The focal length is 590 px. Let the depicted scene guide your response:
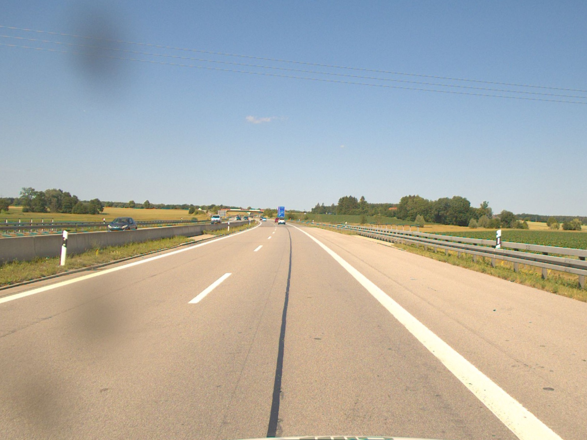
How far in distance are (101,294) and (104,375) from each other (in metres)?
6.56

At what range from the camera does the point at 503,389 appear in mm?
5365

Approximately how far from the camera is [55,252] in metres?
19.7

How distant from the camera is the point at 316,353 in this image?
671 centimetres

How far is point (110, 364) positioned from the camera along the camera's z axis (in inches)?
251

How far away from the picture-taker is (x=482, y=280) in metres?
15.1

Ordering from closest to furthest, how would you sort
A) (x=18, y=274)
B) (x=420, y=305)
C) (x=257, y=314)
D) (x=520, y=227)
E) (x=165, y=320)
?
(x=165, y=320)
(x=257, y=314)
(x=420, y=305)
(x=18, y=274)
(x=520, y=227)

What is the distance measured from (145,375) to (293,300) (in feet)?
18.1

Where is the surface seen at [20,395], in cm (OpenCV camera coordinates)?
(-240, 147, 531)

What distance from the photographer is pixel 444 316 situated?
30.9 ft

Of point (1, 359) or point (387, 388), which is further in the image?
point (1, 359)

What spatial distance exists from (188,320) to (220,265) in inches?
421

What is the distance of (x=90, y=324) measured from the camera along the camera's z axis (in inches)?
344

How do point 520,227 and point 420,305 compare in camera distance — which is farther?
point 520,227

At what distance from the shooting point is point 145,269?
18.3m

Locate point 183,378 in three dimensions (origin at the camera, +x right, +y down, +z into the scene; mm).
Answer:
(-1074, 1479, 5848)

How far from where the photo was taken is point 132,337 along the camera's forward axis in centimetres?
776

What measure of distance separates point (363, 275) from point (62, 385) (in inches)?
452

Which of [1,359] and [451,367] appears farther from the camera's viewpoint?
[1,359]

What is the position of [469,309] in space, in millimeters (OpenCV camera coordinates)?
(3039, 1480, 10153)

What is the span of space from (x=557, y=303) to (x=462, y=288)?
2.58 metres

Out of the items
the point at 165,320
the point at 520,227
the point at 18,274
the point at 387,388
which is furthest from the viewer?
the point at 520,227

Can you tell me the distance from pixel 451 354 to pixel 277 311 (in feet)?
12.0
